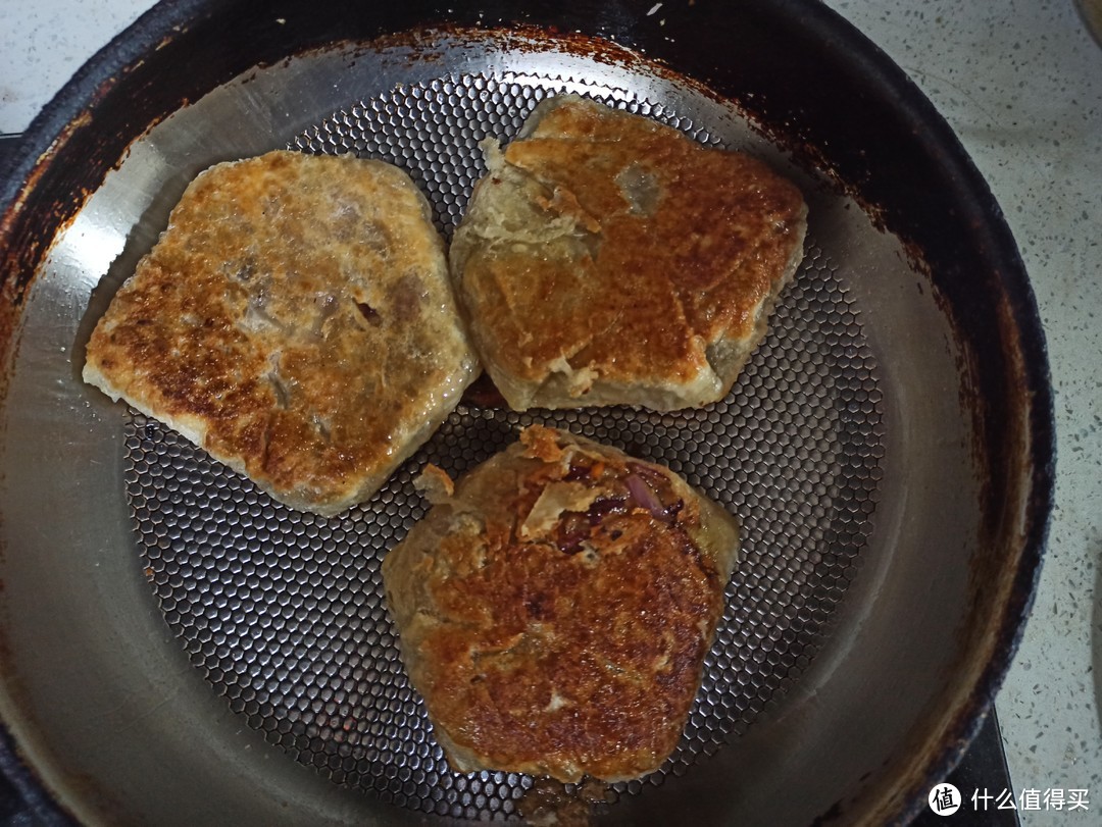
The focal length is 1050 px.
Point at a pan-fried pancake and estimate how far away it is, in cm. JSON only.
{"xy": [292, 326], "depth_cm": 30.4}
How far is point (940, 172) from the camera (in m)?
0.284
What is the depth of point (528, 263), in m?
0.301
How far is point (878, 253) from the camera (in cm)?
31.5
